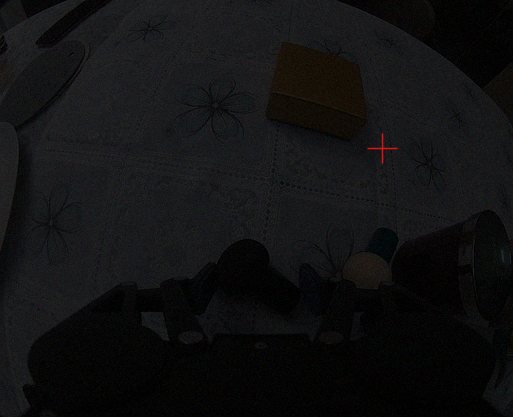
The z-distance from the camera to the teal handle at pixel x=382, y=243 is 0.172 m.
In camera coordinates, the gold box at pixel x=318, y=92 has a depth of 0.180 m.
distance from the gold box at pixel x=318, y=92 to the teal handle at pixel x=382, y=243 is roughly 0.135 m
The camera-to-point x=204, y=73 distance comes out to 0.209 m.
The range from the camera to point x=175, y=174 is 0.179 m.
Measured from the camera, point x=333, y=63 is 0.196 m away.
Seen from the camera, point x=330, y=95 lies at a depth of 0.182 m.
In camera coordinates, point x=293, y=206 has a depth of 0.188 m.
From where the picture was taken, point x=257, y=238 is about 0.177 m away.
